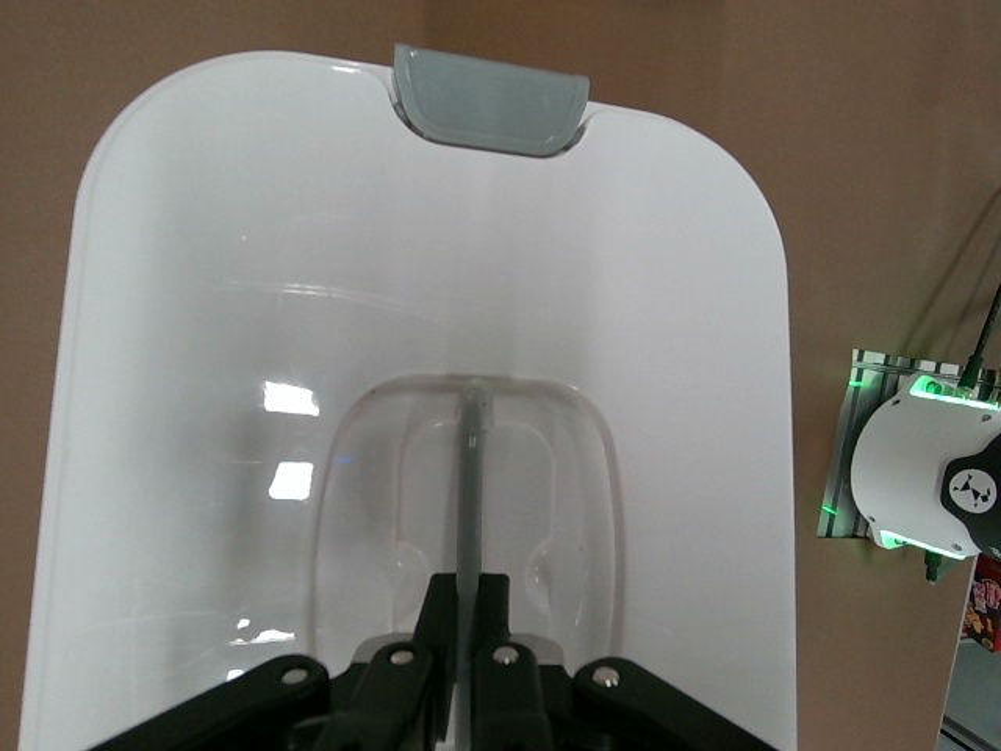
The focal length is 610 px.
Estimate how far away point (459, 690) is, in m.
0.131
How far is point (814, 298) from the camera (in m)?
0.568
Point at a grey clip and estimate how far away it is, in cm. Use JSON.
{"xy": [460, 100], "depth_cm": 17.6}
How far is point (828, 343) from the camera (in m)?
0.583
